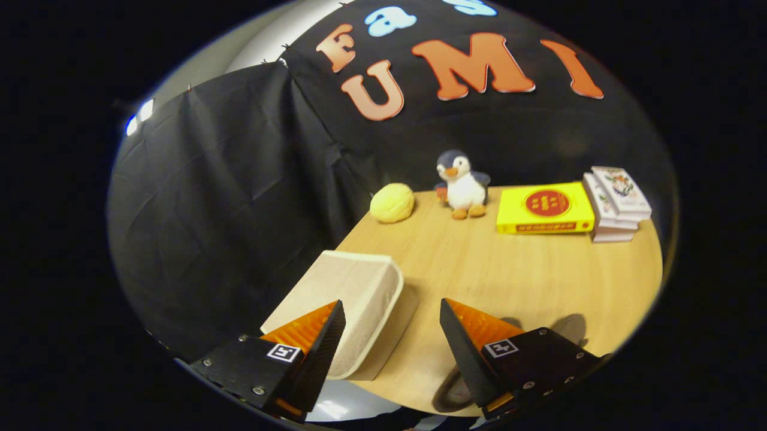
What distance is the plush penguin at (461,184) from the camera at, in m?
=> roughly 0.582 m
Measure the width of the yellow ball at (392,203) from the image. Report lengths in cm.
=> roughly 16.8 cm
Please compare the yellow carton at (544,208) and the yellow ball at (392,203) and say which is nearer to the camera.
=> the yellow carton
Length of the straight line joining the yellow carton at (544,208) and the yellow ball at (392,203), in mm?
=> roughly 506 mm
